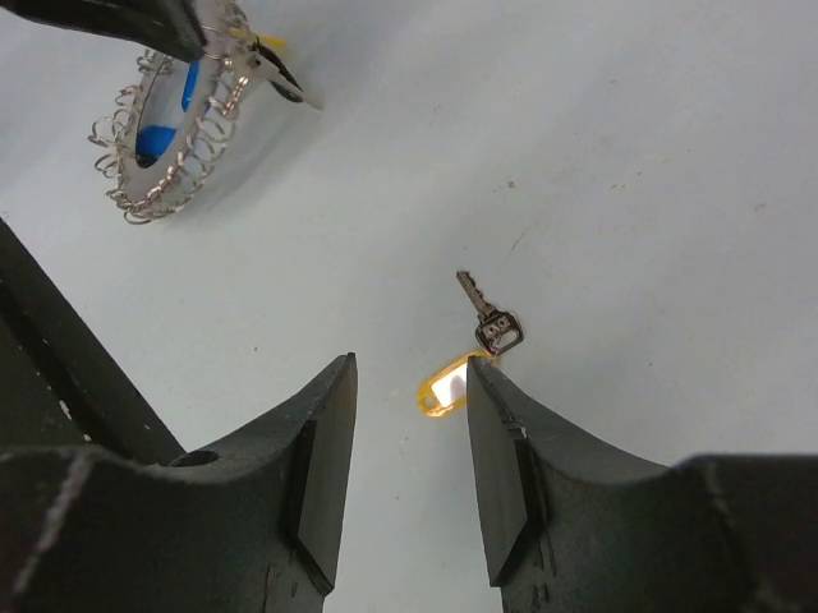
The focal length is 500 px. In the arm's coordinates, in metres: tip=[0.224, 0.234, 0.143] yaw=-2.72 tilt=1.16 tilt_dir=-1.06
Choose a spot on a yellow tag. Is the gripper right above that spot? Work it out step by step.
Yellow tag: pixel (441, 395)
Where the gripper would land: (458, 400)
Error right in the picture ≈ -0.010 m
Error up in the picture ≈ 0.003 m
Picture right, in the arm's axes = (cos(yaw), sin(yaw)) = (cos(-2.72), sin(-2.72)) = (-0.912, -0.409)
Picture up, in the arm's axes = (-sin(yaw), cos(yaw)) = (0.409, -0.912)
Move = error right * picture right + error up * picture up = -0.010 * (-0.912, -0.409) + 0.003 * (0.409, -0.912) = (0.010, 0.001) m
Goal = tip + move = (0.224, 0.234) + (0.010, 0.001) = (0.234, 0.235) m
Distance to move = sqrt(0.010^2 + 0.001^2) = 0.010 m
Lined up (within 0.02 m)? 0.010 < 0.02, so yes
